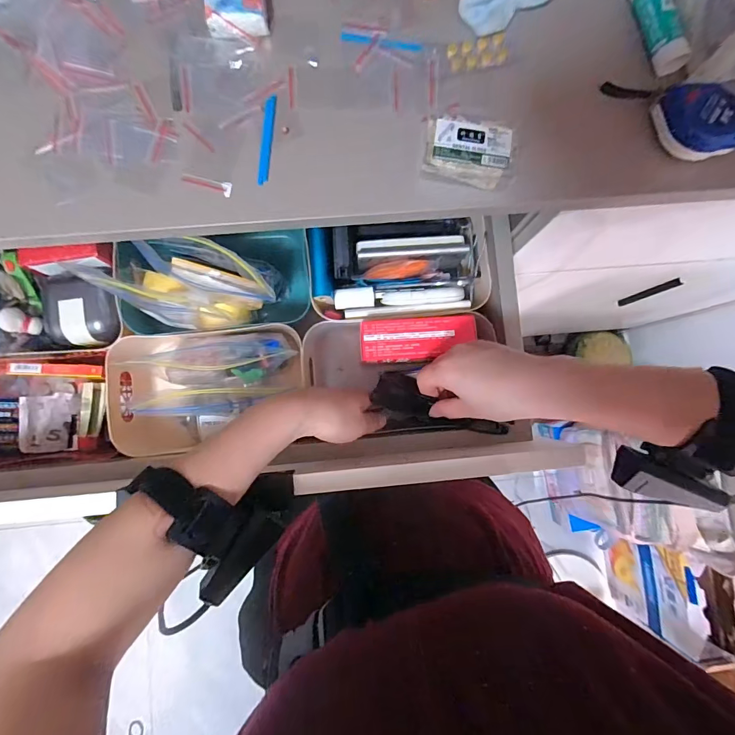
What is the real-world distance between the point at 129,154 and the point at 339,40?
0.21 m

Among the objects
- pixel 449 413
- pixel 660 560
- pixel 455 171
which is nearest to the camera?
pixel 455 171

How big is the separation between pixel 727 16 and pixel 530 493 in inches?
48.91

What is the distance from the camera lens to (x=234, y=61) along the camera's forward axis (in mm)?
332

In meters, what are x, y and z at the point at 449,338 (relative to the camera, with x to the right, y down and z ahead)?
(0.088, -0.031, 0.415)

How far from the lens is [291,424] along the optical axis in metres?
0.31

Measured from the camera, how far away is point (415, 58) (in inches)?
13.26

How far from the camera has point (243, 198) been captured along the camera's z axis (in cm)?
33.1

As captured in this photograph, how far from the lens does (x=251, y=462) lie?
0.28 m

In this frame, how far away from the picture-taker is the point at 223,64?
1.092 ft

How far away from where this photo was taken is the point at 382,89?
337 millimetres

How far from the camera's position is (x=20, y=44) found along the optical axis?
32.7 centimetres

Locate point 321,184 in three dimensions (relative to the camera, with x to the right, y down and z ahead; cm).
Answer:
(-4.1, -16.2, 34.4)

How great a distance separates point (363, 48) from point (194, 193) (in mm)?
194

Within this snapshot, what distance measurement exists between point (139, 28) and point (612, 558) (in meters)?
1.62

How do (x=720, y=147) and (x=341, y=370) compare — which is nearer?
(x=720, y=147)

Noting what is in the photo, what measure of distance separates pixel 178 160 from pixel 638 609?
1.59 metres

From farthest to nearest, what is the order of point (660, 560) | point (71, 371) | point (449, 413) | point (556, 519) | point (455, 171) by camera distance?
point (556, 519) > point (660, 560) > point (71, 371) > point (449, 413) > point (455, 171)

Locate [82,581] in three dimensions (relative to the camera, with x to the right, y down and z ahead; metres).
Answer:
(-0.158, 0.118, 0.215)

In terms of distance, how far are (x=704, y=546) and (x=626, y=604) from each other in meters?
0.40

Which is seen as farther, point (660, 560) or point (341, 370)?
point (660, 560)

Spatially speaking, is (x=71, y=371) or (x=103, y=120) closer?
(x=103, y=120)

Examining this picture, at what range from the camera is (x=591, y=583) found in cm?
124.0
